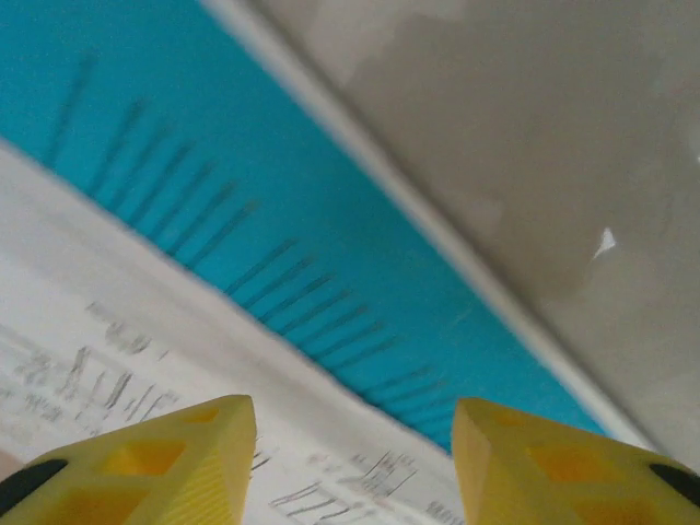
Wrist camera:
Query: Determine the lateral and vertical displacement of the end effector required to align it with the blue sheet at (273, 219) in the tool frame. (Unit: centimetres) A rough figure will do.
Result: left by 2 cm, then up by 4 cm
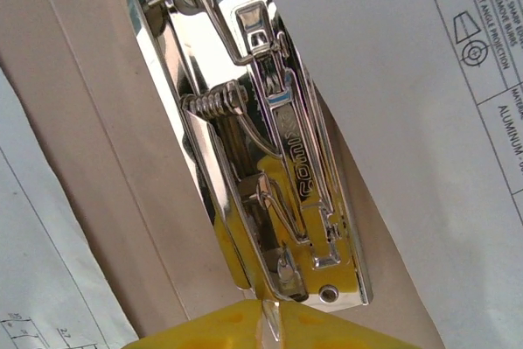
Query: Determine the lateral and vertical displacement of the end effector required to align it with the chrome spring clip at (277, 204) in the tool frame. (Unit: centimetres) A rough figure will do.
Result: right by 0 cm, then up by 3 cm
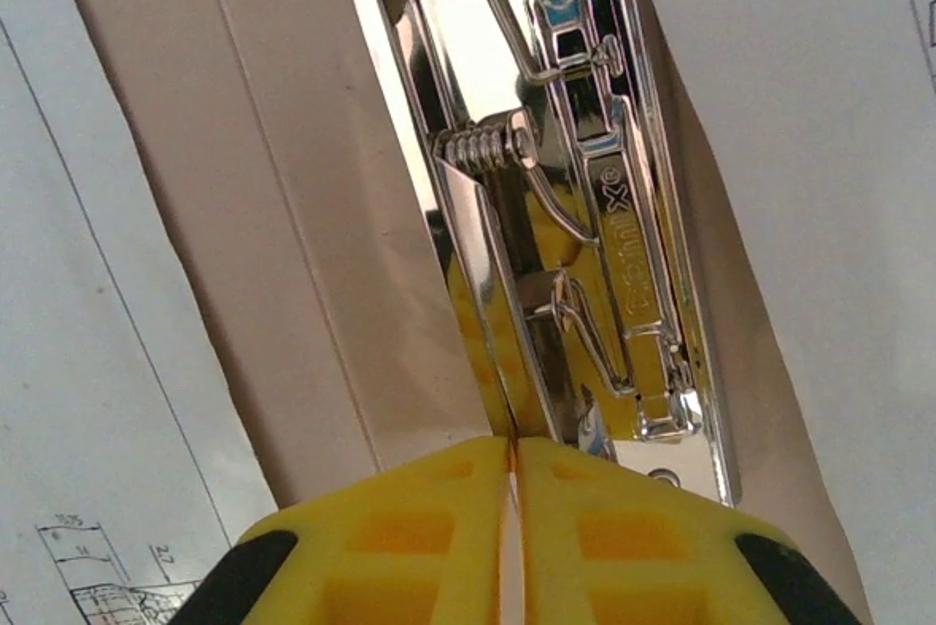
Query: Determine the lateral and vertical displacement of the end effector required to align it with the chrome spring clip at (556, 180) in the tool frame. (Unit: centimetres) A rough figure will do.
Result: right by 1 cm, then up by 4 cm
